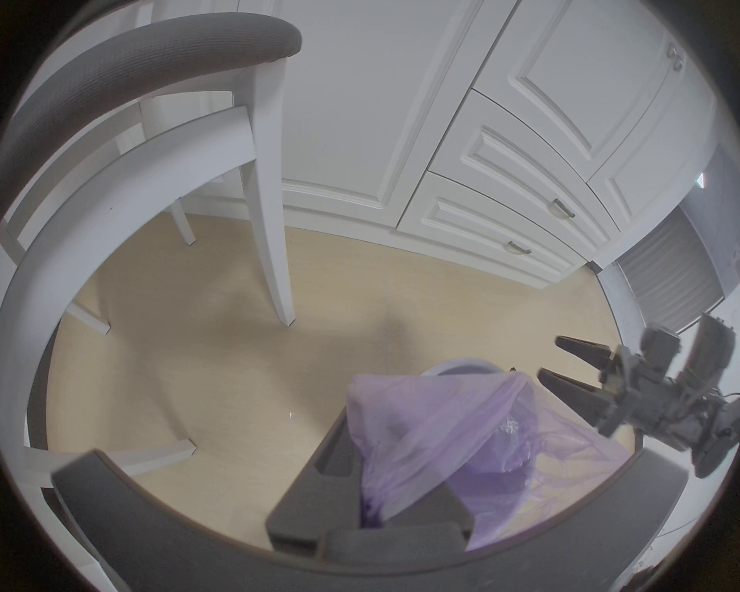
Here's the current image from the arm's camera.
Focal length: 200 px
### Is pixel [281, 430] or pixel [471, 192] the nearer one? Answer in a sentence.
Pixel [281, 430] is nearer.

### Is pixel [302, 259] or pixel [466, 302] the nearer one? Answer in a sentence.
Pixel [302, 259] is nearer.

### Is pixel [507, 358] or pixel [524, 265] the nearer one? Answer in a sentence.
Pixel [507, 358] is nearer.

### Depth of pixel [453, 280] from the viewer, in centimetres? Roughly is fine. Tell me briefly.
Maybe 61 cm.

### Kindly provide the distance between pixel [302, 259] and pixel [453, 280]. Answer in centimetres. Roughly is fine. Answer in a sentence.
The distance is about 46 cm.

